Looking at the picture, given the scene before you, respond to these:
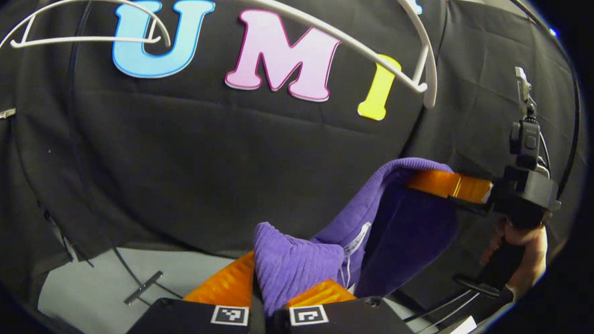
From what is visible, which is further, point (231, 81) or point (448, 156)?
point (448, 156)

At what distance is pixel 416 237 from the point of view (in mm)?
182

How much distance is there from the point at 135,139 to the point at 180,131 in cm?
17.2

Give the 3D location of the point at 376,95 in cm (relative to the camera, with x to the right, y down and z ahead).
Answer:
(30.9, -29.9, 73.4)

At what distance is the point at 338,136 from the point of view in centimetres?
75.2

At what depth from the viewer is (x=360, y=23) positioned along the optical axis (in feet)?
1.846

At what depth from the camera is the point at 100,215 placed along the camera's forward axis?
676 mm

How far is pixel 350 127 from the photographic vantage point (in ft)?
2.464

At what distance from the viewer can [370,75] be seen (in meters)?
0.668

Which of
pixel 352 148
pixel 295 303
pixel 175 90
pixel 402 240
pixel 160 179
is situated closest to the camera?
pixel 295 303

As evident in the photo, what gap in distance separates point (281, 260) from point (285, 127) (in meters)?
0.606

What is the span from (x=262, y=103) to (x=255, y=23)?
290mm

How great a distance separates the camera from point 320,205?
0.894 metres

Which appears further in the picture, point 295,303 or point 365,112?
point 365,112

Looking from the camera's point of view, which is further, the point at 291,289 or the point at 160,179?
the point at 160,179

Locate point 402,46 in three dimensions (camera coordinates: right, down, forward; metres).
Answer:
(0.434, -0.516, 0.635)

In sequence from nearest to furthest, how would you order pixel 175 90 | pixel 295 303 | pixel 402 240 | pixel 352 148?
pixel 295 303
pixel 402 240
pixel 175 90
pixel 352 148

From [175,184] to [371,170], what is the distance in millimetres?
788

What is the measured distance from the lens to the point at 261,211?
2.704ft

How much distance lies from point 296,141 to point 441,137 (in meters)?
0.723

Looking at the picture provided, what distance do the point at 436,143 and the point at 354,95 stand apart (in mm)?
545

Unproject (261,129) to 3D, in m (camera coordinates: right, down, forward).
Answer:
(-0.110, -0.137, 0.659)

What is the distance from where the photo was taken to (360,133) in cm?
77.8
